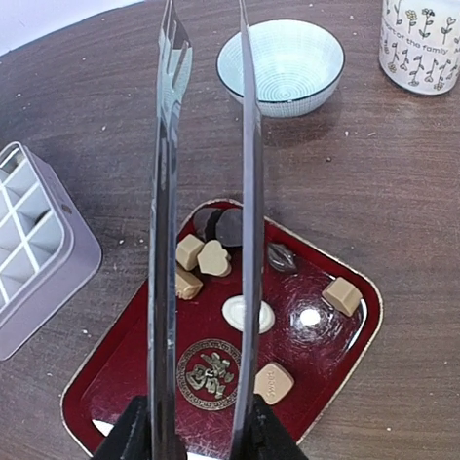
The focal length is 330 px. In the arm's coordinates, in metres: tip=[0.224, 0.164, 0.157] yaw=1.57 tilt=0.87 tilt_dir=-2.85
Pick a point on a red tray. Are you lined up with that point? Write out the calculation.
Red tray: pixel (320, 353)
Going straight down, the gripper lands at: (197, 408)
Error right in the picture ≈ 0.042 m
Error up in the picture ≈ 0.019 m
Picture right, in the arm's axes = (cos(yaw), sin(yaw)) = (cos(1.57), sin(1.57)) = (0.001, 1.000)
Picture up, in the arm's axes = (-sin(yaw), cos(yaw)) = (-1.000, 0.001)
Move = error right × picture right + error up × picture up = 0.042 × (0.001, 1.000) + 0.019 × (-1.000, 0.001) = (-0.019, 0.042) m
New position = tip + move = (0.224, 0.164) + (-0.019, 0.042) = (0.205, 0.206) m
Length of the move = √((-0.019)² + 0.042²) = 0.046 m
Lined up (within 0.02 m)? 0.046 ≥ 0.02, so no
